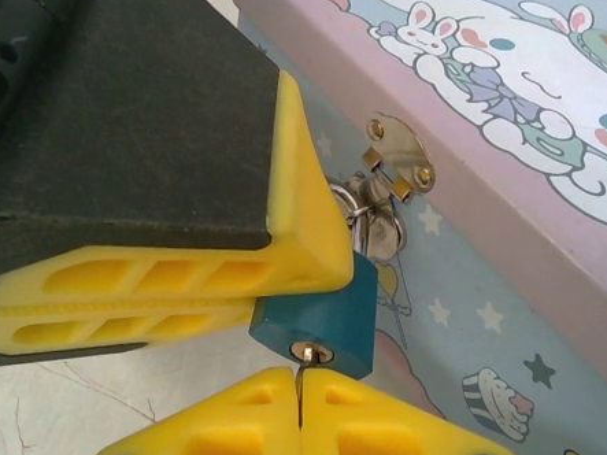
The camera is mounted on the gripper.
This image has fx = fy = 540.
In camera coordinates, the surface at (x=377, y=200) has a depth of 5.0 inches.
Along the camera's viewing axis, the surface at (x=210, y=128) is 2.9 inches out.
In the real scene, the surface at (x=377, y=200) and the surface at (x=210, y=128) are separated by 2.4 inches, point to point.
